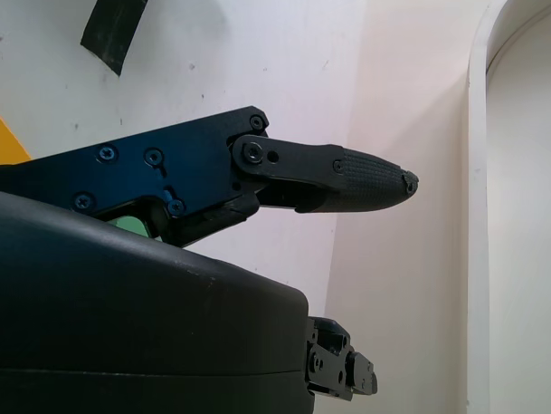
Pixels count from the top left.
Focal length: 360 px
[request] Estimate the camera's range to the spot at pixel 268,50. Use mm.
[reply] 420
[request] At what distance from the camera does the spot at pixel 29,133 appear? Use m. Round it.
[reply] 0.18
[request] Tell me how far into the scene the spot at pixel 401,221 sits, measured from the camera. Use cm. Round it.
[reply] 85
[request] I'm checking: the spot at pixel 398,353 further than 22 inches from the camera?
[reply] Yes
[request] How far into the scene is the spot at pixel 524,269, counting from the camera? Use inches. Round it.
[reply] 30
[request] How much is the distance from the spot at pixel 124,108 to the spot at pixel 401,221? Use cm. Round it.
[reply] 74
